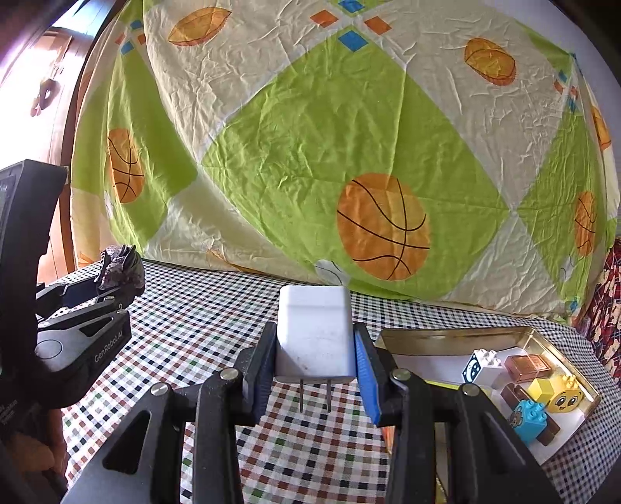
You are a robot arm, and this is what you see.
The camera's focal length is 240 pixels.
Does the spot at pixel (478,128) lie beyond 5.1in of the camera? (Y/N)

Y

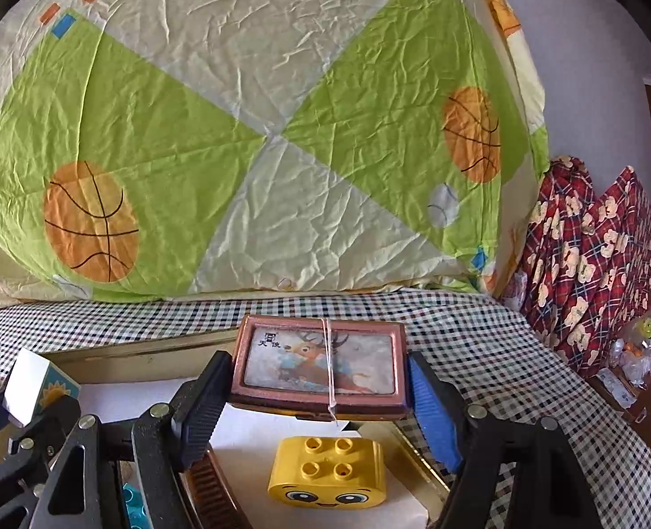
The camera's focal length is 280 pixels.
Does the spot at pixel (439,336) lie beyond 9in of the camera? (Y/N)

Y

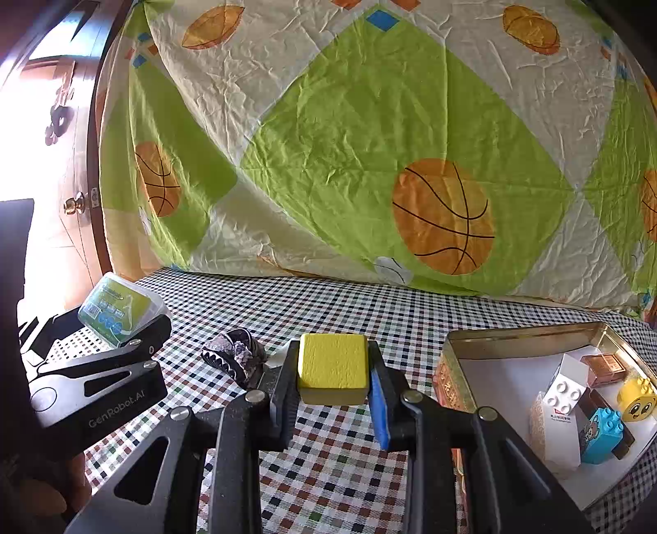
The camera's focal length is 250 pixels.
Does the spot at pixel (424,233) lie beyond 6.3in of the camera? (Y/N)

Y

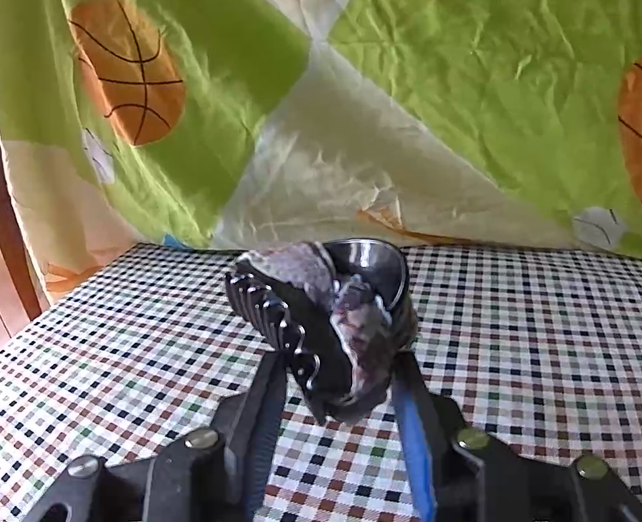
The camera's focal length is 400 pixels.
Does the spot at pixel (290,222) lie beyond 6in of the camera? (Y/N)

Y

